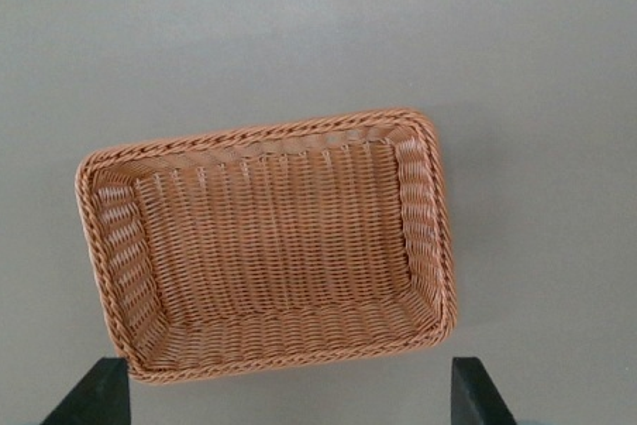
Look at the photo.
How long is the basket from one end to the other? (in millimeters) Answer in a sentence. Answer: The maximum extent of the basket is roughly 341mm.
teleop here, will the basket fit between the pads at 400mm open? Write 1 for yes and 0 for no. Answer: 1
